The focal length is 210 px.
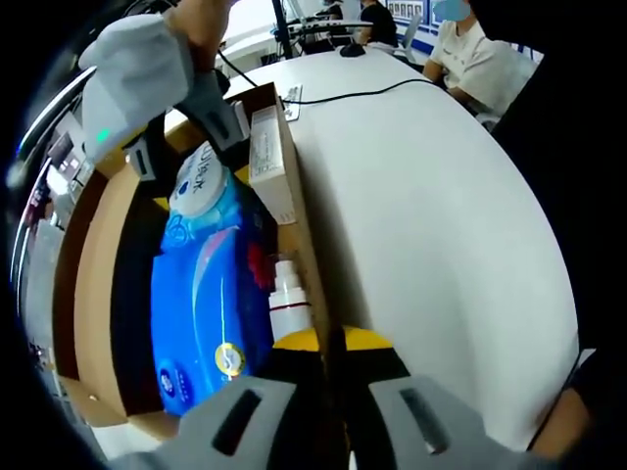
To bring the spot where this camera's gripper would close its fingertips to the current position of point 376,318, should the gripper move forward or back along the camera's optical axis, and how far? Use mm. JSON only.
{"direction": "forward", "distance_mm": 26}

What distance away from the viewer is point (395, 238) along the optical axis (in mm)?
178

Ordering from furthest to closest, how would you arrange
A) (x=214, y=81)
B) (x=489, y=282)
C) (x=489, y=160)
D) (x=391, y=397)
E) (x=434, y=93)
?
(x=434, y=93) > (x=489, y=160) > (x=489, y=282) > (x=214, y=81) > (x=391, y=397)

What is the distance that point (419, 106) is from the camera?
0.274 m

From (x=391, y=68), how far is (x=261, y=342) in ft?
1.963

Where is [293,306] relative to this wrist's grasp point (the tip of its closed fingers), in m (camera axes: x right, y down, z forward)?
(-0.021, -0.003, 0.009)

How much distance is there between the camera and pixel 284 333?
0.123 metres

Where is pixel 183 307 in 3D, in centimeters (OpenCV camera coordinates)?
(-10.0, 5.0, 11.2)

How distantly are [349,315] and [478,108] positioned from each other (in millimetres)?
953

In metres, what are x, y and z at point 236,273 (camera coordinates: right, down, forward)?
(-0.060, 0.024, 0.126)

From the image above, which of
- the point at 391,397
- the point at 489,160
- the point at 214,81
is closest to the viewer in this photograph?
the point at 391,397

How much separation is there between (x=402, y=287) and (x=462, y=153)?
0.669 ft

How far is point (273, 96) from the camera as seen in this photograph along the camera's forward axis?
184mm

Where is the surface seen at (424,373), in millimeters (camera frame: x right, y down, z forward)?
(76, 107, 122)

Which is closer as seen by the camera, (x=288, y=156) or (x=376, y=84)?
(x=288, y=156)

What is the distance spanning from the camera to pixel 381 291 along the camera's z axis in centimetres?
15.9

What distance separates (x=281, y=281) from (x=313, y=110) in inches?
11.17

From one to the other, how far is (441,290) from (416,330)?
4.0cm

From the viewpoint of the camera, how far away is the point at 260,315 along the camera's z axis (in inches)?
5.11

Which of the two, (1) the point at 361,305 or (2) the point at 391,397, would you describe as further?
(1) the point at 361,305

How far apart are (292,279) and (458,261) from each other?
0.477ft

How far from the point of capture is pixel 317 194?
211mm

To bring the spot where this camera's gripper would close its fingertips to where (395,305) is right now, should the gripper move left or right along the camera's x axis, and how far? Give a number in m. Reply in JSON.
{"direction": "right", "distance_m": 0.057}

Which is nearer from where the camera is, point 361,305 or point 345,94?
point 361,305

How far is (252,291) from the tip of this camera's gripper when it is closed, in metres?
0.052

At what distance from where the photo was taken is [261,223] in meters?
0.175

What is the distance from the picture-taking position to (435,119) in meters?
0.253
